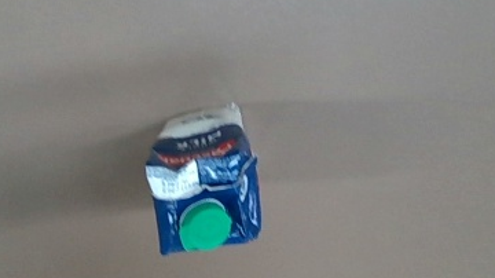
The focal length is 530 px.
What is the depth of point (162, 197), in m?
0.338
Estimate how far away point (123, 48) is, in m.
0.513
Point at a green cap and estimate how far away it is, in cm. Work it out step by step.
Pixel: (204, 229)
Endpoints: (180, 225), (231, 225)
Size in pixels = 231 − 180 = 51 px
Physical size ≈ 3.3 cm
Distance = focal length × physical size / size in pixels = 530 × 3.3 / 51 = 34.3 cm
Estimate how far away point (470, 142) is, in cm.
53.4
